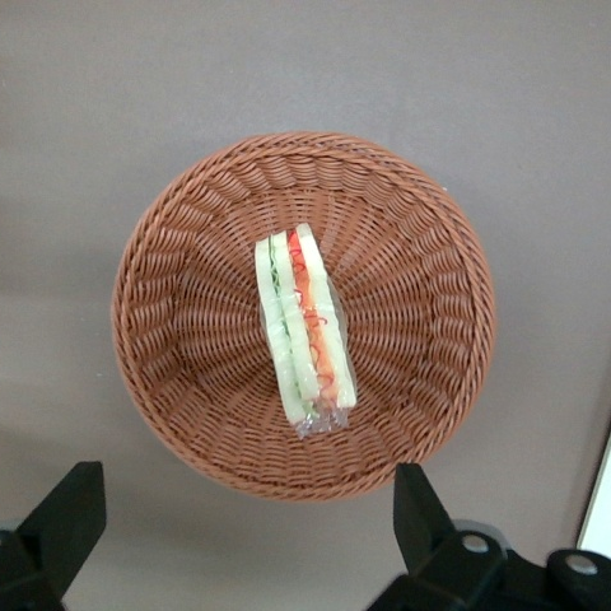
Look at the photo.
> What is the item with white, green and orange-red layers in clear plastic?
A wrapped sandwich
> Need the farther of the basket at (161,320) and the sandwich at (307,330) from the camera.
The basket.
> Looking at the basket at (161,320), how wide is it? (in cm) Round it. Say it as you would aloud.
Twenty-nine centimetres.
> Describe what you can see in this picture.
A round brown wicker basket sits on a plain grey surface, with a wrapped sandwich lying inside it. Two black gripper fingers reach in from the bottom corners. Part of a pale object shows at the right edge.
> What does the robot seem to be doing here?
It seems to be either picking up an item of food from a container or having just placed it there.
